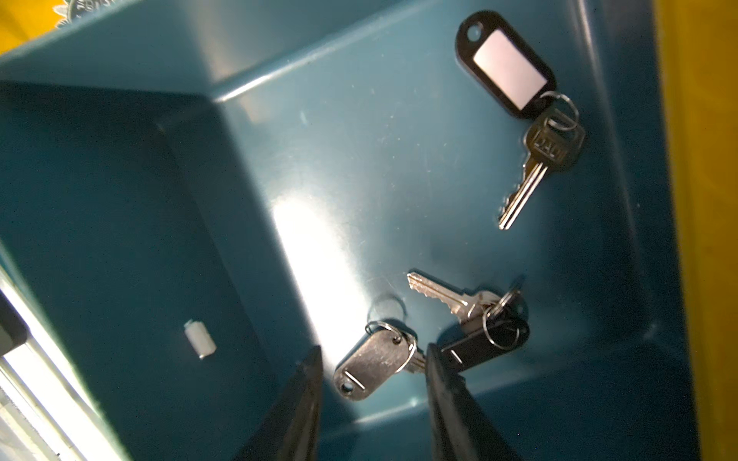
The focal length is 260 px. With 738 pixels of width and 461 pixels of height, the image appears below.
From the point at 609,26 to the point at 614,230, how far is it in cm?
8.1

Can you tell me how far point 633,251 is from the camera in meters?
0.123

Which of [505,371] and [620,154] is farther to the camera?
[505,371]

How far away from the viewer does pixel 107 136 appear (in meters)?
0.097

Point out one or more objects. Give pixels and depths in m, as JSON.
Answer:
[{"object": "black-tagged key", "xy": [369, 365], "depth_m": 0.136}, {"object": "silver key", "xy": [439, 293], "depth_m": 0.129}, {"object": "white-labelled key", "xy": [554, 146], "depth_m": 0.112}]

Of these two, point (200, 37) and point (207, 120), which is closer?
point (200, 37)

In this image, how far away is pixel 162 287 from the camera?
101 mm

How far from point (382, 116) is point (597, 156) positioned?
98 mm

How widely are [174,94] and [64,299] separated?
7.9 cm

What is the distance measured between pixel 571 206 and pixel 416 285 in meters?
0.080

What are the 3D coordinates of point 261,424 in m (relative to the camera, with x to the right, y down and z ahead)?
(-0.026, 0.047, 0.065)

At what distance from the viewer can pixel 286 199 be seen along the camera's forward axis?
12.5cm

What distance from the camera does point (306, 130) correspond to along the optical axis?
0.392ft

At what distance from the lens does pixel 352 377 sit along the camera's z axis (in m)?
0.138

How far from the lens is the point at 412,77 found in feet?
0.373

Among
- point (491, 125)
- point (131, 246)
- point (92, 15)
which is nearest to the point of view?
point (92, 15)

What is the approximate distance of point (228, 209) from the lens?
12.7cm

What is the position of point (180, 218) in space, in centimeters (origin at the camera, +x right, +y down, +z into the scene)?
(-8.6, -0.2, 11.9)
